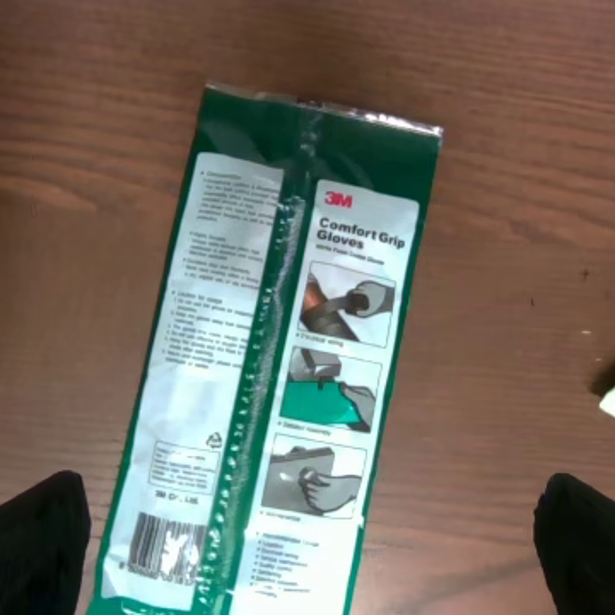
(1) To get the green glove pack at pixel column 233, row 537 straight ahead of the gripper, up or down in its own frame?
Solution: down
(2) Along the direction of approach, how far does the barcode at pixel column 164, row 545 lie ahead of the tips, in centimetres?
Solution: 12.6 cm
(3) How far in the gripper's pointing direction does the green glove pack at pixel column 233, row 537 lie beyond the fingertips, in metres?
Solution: 0.131 m
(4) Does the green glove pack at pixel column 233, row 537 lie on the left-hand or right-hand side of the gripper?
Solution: left
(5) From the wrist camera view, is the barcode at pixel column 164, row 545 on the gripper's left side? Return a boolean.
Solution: true
